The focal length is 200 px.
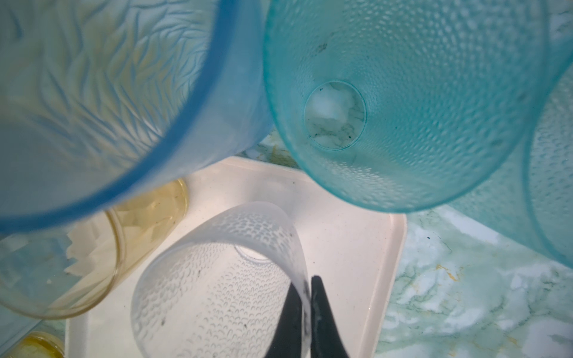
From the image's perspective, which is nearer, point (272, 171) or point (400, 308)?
point (272, 171)

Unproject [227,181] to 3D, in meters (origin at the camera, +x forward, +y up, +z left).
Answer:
(0.170, -0.006, 0.063)

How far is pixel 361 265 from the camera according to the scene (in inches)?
7.22

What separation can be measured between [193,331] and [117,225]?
6.0 cm

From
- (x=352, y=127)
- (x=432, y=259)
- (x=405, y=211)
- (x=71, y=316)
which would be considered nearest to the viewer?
(x=405, y=211)

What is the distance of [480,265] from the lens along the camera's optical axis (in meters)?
0.190

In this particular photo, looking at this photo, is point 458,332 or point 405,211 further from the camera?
point 458,332

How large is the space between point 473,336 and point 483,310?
28 mm

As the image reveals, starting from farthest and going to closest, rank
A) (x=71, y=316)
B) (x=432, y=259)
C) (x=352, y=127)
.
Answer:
(x=432, y=259)
(x=352, y=127)
(x=71, y=316)

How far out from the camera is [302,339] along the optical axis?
65 mm

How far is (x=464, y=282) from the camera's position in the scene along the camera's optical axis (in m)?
0.192

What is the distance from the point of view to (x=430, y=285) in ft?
0.629

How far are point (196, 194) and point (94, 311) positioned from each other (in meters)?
0.140

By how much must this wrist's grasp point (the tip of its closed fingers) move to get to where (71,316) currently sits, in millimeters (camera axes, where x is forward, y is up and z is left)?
(4, -15, 112)

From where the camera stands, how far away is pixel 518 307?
0.198 metres

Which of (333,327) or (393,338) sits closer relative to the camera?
(333,327)

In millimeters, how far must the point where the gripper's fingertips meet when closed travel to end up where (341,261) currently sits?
99

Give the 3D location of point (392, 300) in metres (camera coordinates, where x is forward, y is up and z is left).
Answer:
(0.193, -0.114, -0.086)

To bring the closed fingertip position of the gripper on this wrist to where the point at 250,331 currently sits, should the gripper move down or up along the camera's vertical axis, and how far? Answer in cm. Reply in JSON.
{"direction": "down", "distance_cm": 3.1}

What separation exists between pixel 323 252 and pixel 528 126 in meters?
0.155

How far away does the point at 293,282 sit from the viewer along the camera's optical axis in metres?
0.077

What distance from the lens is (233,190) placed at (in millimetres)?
171

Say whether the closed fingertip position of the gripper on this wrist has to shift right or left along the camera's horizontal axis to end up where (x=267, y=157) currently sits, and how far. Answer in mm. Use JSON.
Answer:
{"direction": "left", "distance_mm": 28}

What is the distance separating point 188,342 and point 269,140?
0.421 ft

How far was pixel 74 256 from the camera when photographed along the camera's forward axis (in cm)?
12.3

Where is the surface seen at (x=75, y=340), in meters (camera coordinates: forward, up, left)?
(0.180, -0.140, 0.203)
